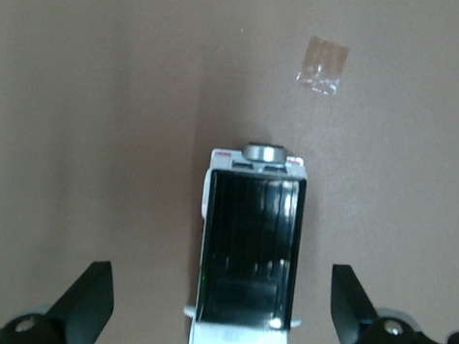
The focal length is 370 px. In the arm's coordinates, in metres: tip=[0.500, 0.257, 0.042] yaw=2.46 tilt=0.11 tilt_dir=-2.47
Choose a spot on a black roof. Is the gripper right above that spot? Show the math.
Black roof: pixel (250, 267)
Where the gripper would land: (226, 268)
Offset right in the image: about 0.011 m
Offset up in the image: about 0.000 m
Image right, in the arm's axes = (cos(yaw), sin(yaw)) = (cos(2.46), sin(2.46)) = (-0.777, 0.630)
Image up, in the arm's axes = (-sin(yaw), cos(yaw)) = (-0.630, -0.777)
Move = offset right * image right + offset up * image up = 0.011 * (-0.777, 0.630) + 0.000 * (-0.630, -0.777) = (-0.009, 0.007) m
New position = tip + move = (0.500, 0.257) + (-0.009, 0.007) = (0.491, 0.264) m
Length of the move = sqrt((-0.009)^2 + 0.007^2) = 0.011 m
Lined up (within 0.02 m)? 0.011 < 0.02, so yes
